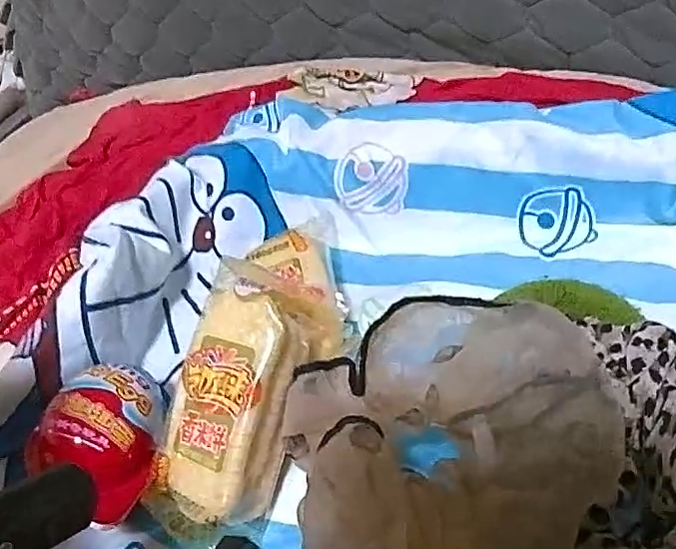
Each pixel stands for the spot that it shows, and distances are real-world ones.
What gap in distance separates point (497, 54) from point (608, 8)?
0.098m

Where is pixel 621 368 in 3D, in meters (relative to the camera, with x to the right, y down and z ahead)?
(0.076, 0.025, 0.151)

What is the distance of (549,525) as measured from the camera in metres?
0.122

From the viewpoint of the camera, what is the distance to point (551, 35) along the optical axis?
0.441 metres

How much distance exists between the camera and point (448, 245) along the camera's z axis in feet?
0.895

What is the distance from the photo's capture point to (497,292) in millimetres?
243

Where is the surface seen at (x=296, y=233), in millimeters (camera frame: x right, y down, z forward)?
(-19, -18, 271)

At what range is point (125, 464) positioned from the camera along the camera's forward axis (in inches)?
7.68

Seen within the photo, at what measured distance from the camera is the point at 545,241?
0.848 ft

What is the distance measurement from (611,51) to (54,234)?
0.423 meters

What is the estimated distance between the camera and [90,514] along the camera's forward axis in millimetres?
152

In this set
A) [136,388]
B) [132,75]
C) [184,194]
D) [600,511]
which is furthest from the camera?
[132,75]

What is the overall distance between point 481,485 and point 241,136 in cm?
24.2

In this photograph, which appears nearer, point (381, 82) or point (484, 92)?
point (484, 92)

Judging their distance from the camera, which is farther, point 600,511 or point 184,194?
point 184,194

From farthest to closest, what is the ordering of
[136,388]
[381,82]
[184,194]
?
[381,82] > [184,194] > [136,388]

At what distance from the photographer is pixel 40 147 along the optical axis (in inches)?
21.50

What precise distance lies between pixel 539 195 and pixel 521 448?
0.517ft

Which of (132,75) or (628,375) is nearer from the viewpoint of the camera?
(628,375)

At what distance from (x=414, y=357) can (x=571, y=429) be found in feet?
0.136

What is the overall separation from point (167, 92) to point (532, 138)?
0.405m

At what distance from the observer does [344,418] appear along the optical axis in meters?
0.146

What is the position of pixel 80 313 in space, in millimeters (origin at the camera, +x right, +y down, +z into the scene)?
(-107, 12, 238)
